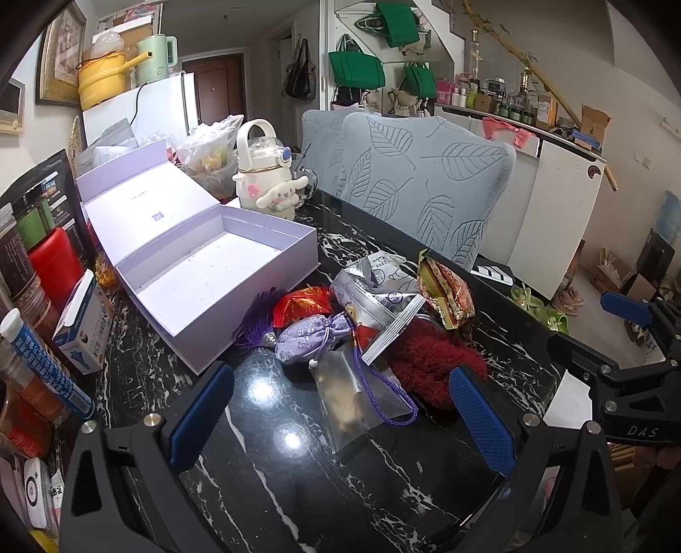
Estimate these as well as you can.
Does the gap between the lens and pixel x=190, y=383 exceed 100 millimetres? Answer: yes
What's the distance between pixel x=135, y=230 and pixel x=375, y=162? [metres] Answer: 0.524 metres
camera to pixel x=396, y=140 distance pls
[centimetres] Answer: 53.1 centimetres
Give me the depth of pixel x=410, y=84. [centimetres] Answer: 180.0 centimetres
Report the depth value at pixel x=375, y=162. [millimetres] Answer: 567 millimetres
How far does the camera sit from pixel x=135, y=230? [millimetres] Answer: 322 millimetres
